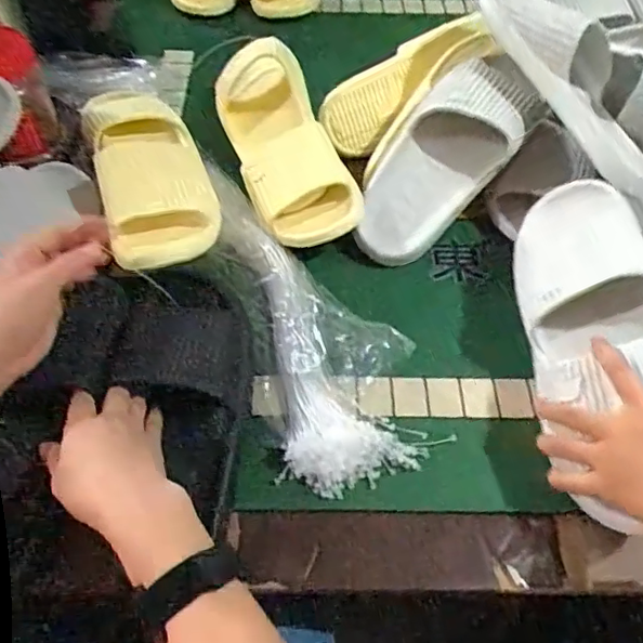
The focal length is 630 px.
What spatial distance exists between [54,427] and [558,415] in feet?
1.253

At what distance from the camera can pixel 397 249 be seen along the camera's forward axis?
0.642 metres

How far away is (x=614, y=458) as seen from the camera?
1.447 ft

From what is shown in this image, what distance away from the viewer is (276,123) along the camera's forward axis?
2.265ft

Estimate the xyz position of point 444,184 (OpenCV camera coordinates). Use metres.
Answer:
(0.125, -0.139, 0.643)

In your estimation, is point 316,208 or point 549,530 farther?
point 316,208

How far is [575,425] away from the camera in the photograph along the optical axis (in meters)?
0.479

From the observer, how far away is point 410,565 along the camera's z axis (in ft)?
1.591

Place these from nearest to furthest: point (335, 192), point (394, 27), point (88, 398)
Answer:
point (88, 398), point (335, 192), point (394, 27)

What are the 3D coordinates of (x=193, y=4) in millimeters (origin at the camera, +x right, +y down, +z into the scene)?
(-189, -466, 933)

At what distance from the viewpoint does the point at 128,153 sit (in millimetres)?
615

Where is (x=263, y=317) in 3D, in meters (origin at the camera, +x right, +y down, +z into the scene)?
(-0.053, -0.003, 0.584)

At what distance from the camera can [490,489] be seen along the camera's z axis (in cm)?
51.2

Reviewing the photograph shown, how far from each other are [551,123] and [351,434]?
371mm

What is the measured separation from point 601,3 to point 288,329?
0.734 meters

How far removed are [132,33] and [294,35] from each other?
0.293m

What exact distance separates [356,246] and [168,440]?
0.877 ft

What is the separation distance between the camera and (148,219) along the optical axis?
1.955 ft

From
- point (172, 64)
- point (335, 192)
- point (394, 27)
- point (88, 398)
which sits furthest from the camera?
point (394, 27)

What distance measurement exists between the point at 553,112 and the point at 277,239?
301 millimetres

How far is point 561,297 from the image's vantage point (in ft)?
1.704

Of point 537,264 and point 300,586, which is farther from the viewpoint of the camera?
point 537,264

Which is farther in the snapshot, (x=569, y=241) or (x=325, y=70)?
(x=325, y=70)
